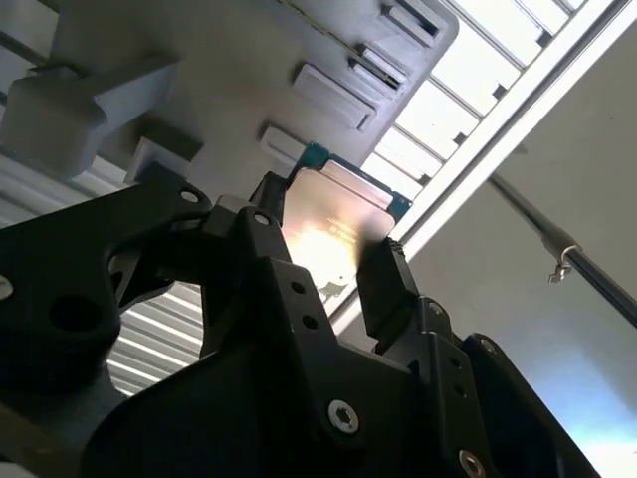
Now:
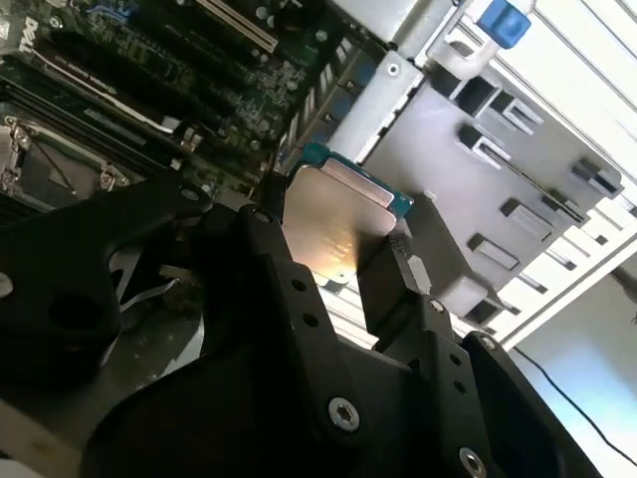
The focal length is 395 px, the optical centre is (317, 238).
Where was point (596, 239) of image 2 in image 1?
[450, 134]
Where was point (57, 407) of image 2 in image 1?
on the gripper
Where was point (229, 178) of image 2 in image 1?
out of view
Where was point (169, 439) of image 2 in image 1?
on the gripper
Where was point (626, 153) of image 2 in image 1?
out of view
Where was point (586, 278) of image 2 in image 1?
[448, 197]
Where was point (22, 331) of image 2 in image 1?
on the gripper
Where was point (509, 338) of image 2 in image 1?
hidden
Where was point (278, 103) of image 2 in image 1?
out of view
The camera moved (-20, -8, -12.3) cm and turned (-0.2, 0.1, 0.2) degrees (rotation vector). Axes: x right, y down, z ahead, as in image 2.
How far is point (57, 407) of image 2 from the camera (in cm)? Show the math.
In image 1: it moves with the camera, so can't triangulate
Depth by eye ≈ 5.7 cm
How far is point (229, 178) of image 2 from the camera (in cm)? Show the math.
In image 1: out of view, so can't triangulate
Depth by eye ≈ 35.1 cm
